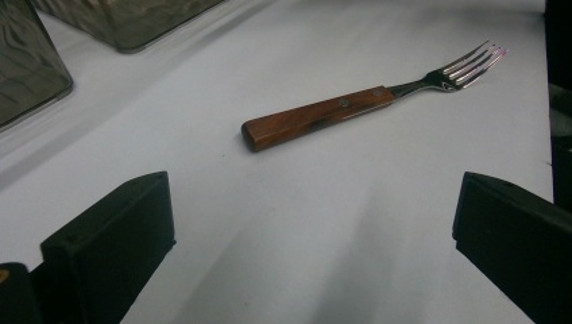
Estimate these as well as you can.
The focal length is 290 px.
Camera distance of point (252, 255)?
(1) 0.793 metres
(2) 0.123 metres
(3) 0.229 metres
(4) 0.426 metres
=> 2
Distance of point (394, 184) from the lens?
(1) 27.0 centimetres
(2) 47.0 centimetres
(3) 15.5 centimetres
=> 3
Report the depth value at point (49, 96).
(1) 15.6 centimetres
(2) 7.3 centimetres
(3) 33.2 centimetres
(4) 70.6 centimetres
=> 1
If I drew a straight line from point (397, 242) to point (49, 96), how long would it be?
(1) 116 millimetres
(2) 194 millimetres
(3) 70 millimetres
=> 2
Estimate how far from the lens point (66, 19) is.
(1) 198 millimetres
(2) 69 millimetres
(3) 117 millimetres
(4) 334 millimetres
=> 1
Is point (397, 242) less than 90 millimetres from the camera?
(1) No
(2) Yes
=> 1
